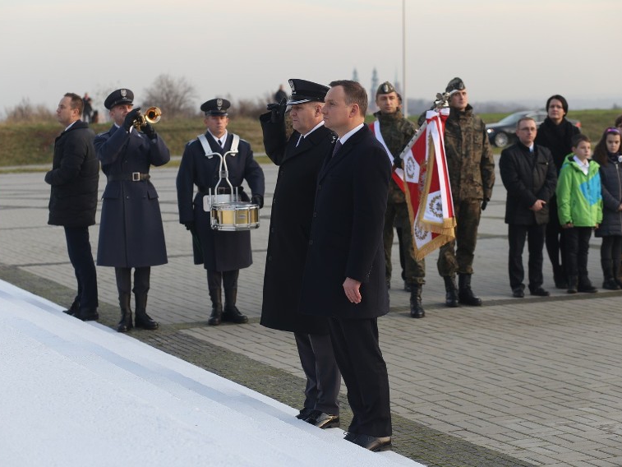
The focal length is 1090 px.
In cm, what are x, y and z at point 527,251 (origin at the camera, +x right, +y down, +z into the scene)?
(280, 24, 1414)

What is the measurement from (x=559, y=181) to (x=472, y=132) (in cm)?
152

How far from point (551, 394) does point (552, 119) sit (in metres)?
5.30

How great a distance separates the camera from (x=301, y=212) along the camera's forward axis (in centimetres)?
600

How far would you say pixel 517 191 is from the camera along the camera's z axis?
1067 cm

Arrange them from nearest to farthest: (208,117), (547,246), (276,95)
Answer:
(208,117) < (547,246) < (276,95)

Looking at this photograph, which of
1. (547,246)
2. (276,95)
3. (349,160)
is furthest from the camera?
(276,95)

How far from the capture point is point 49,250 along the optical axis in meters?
15.0

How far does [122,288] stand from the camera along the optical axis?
930 cm

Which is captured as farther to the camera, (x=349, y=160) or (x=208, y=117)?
(x=208, y=117)

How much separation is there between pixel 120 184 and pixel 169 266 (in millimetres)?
4007

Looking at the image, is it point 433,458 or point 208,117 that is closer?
point 433,458

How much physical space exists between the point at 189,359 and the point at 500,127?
134 feet

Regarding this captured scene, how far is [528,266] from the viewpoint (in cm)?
1097

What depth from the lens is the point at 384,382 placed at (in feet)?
17.4

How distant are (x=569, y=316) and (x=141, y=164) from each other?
13.0 ft

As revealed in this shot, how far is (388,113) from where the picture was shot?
9937mm

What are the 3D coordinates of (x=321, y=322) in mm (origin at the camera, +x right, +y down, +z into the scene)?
(57, 476, 5817)

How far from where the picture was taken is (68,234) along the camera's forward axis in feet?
32.5

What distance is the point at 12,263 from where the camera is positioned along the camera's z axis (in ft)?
44.6

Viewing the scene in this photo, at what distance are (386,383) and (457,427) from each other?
2.95 feet

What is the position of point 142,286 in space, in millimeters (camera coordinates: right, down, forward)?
(-1454, 458, 9385)

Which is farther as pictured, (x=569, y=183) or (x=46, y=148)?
(x=46, y=148)
